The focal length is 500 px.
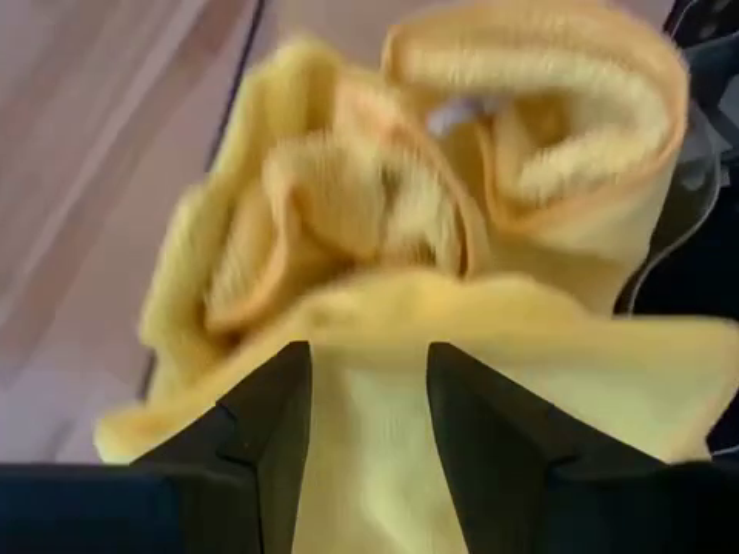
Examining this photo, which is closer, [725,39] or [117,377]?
[117,377]

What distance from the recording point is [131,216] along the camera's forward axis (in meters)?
0.202

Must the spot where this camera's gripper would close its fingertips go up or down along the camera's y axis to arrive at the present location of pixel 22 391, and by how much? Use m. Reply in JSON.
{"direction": "down", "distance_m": 0.026}

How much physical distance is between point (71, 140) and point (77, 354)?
8.7 centimetres

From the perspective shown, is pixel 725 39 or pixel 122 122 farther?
pixel 725 39

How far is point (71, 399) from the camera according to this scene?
0.195 meters

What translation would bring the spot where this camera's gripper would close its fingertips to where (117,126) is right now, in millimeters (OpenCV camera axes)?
(-106, -83, 89)

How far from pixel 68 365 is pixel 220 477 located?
0.608ft

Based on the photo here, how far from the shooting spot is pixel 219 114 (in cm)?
21.5

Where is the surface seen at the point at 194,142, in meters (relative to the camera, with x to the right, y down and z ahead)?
(-0.076, -0.059, 0.212)

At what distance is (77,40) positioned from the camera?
0.192 meters

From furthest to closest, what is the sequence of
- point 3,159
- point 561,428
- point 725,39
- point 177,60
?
1. point 725,39
2. point 177,60
3. point 3,159
4. point 561,428

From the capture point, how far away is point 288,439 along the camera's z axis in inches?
3.01

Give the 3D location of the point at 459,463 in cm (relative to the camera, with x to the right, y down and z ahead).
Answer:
(1.5, 3.3, 8.8)

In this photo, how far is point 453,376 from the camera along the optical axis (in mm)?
90

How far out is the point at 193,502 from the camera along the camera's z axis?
3.9cm

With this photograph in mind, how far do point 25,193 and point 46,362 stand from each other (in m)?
0.068

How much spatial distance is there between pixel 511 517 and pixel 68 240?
19.4 centimetres

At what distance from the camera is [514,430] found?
0.069 m

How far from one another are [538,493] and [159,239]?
0.614 feet

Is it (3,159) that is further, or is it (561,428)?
(3,159)

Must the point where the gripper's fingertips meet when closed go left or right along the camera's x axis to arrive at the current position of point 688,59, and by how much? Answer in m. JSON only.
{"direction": "right", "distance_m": 0.182}

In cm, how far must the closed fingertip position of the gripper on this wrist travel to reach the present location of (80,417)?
15.4

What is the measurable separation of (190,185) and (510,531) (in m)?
0.188

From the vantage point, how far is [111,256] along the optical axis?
0.200 metres

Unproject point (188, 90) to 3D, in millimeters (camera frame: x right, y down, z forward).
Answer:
(-78, -81, 210)

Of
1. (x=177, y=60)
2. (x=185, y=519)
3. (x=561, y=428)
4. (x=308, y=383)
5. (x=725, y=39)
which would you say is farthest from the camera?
(x=725, y=39)
